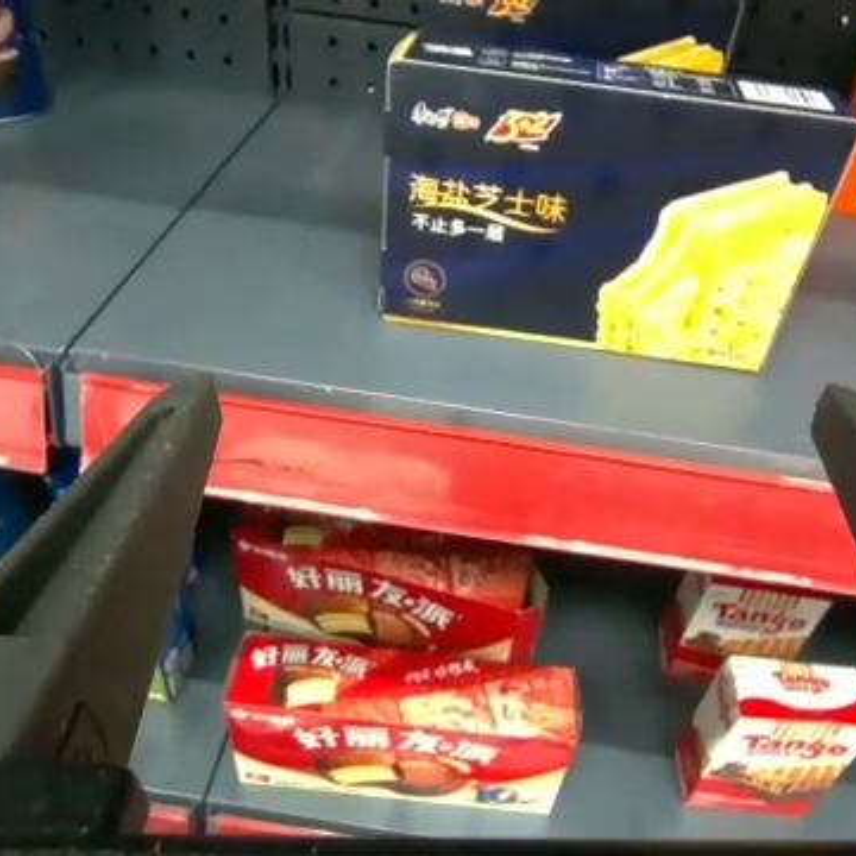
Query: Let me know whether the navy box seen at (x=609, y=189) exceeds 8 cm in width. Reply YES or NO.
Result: YES
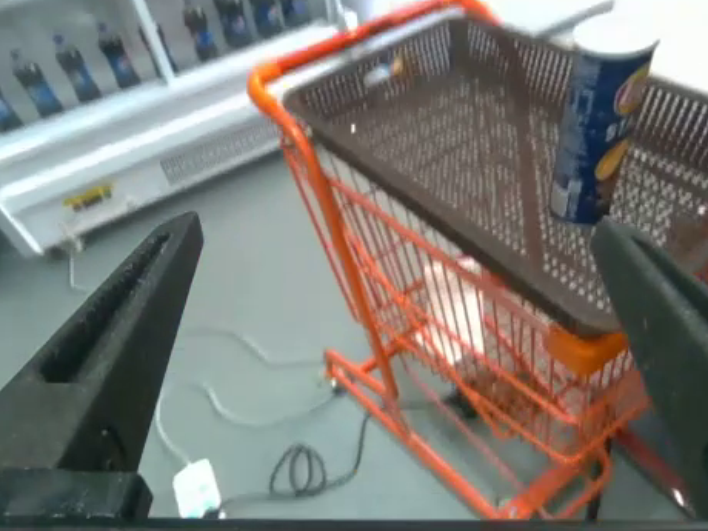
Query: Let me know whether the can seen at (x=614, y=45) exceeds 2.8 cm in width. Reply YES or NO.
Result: YES
